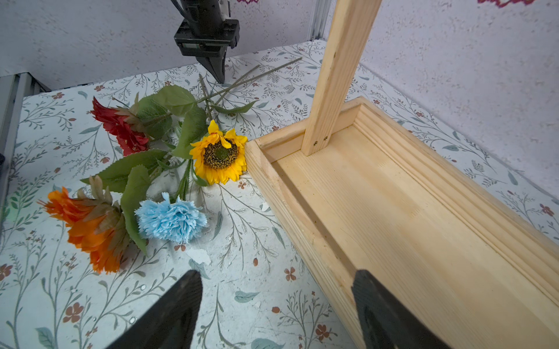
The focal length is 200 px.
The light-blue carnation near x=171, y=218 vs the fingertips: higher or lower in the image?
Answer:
The light-blue carnation near x=171, y=218 is higher in the image.
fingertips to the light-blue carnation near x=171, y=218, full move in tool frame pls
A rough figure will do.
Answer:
The gripper should go 0.11 metres left, 0.04 metres down and 0.10 metres forward.
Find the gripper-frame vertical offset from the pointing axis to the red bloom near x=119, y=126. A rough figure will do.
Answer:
For the arm to point straight at the red bloom near x=119, y=126, its up/down shift in the gripper's own frame is 0.02 metres up.
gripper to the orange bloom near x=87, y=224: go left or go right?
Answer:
That's left.
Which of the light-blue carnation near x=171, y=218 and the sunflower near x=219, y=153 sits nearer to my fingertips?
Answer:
The light-blue carnation, it's closer.
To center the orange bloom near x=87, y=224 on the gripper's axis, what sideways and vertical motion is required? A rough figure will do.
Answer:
The alignment correction needed for the orange bloom near x=87, y=224 in the tool frame is 0.17 metres left and 0.03 metres down.
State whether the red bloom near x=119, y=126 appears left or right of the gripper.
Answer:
It's left for the red bloom near x=119, y=126.
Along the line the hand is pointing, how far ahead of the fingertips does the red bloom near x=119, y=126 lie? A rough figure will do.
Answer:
That'd be 0.19 metres.
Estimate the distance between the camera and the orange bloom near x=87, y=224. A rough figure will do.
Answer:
0.17 metres from the camera.
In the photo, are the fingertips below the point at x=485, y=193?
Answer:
Yes.
